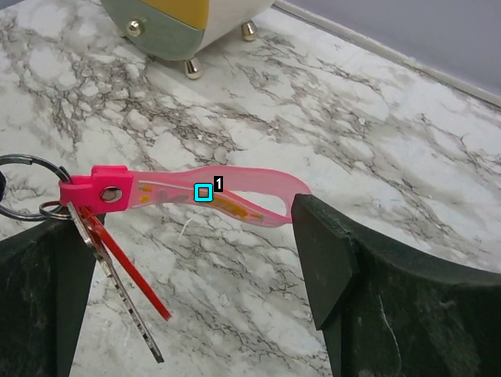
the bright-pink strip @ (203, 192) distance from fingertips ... 11 mm
